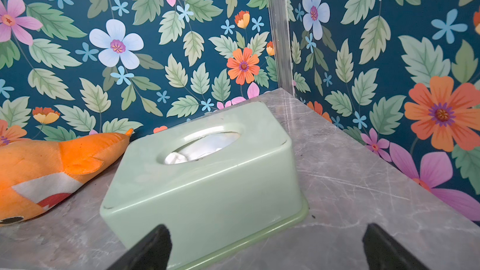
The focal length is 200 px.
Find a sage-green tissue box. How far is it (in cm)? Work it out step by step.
Location: (207, 171)
Edges: (112, 230), (292, 145)
Apparent span = sqrt((292 - 112)^2 + (230 - 145)^2) = 199 px
True span ≈ 16.6 cm
Depth = focal length * true span / apparent span = 200 * 16.6 / 199 = 16.7 cm
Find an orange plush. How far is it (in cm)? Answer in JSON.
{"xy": [30, 176], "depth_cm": 26.3}
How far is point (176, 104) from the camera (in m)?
0.469
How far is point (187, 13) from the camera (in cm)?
40.7
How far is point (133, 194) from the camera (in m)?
0.166
